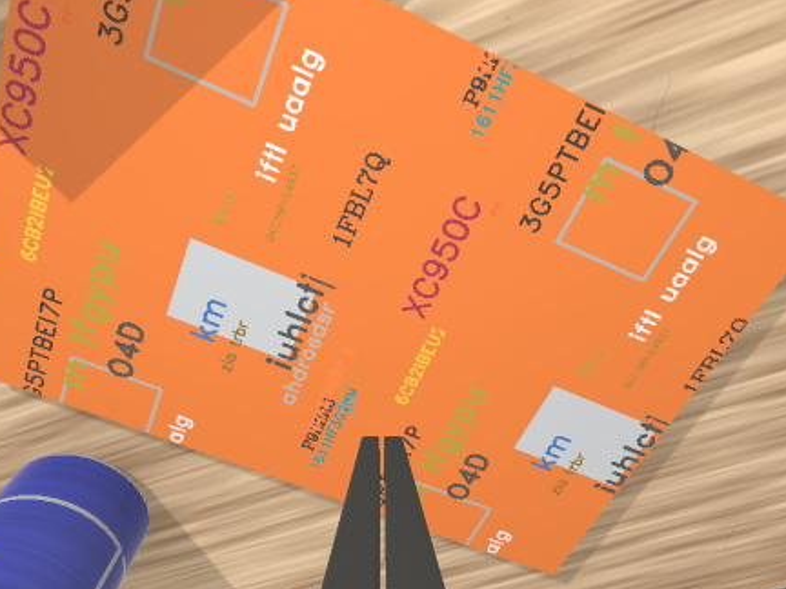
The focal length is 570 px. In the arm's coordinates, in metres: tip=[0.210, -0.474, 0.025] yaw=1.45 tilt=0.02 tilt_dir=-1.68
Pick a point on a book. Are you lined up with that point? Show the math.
Book: pixel (352, 249)
Where the gripper would land: (386, 300)
Offset right in the image ~ -0.010 m
Offset up in the image ~ 0.016 m
Image right, in the arm's axes = (cos(yaw), sin(yaw)) = (cos(1.45), sin(1.45)) = (0.121, 0.993)
Image up, in the arm's axes = (-sin(yaw), cos(yaw)) = (-0.993, 0.121)
Move = offset right * image right + offset up * image up = -0.010 * (0.121, 0.993) + 0.016 * (-0.993, 0.121) = (-0.017, -0.008) m
New position = tip + move = (0.210, -0.474) + (-0.017, -0.008) = (0.193, -0.482) m
Length of the move = sqrt((-0.017)**2 + (-0.008)**2) = 0.019 m
Lined up (within 0.02 m)? 0.019 < 0.02, so yes
